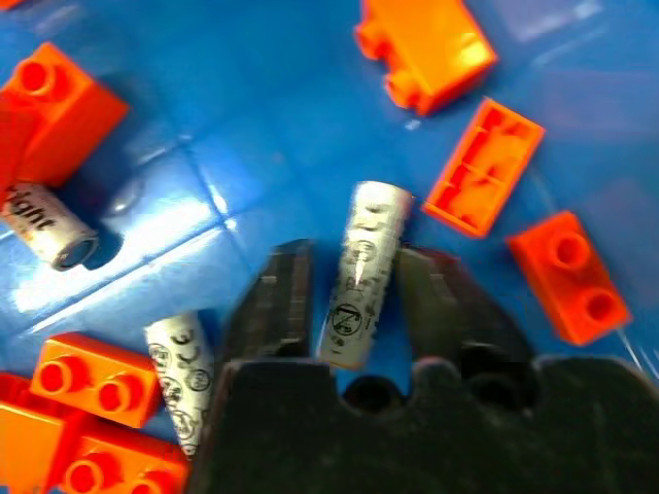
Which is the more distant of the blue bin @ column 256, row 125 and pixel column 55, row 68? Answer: the blue bin @ column 256, row 125
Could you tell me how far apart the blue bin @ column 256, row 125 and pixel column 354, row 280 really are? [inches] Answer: approx. 2.1 inches
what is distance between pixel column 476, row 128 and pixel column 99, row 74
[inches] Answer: approx. 4.3 inches
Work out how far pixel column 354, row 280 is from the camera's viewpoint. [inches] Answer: approx. 4.4 inches
